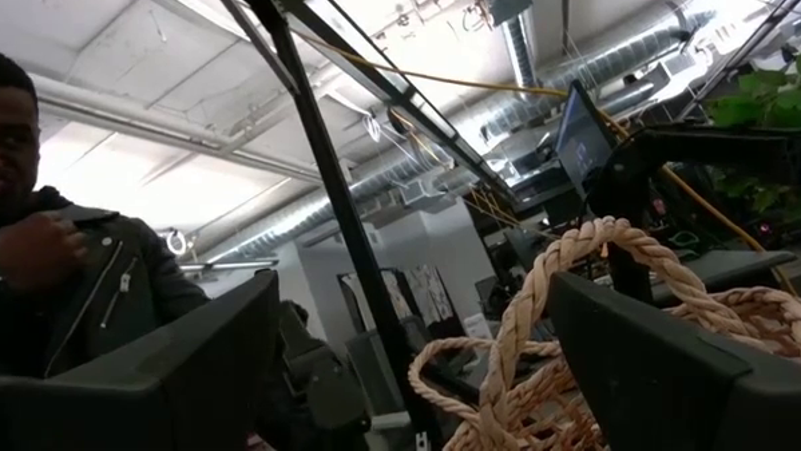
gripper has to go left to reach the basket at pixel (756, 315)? No.
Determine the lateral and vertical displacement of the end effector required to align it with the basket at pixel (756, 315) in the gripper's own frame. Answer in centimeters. 23 cm to the right, 10 cm down.
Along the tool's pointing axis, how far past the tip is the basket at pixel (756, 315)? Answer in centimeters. Approximately 14 cm.
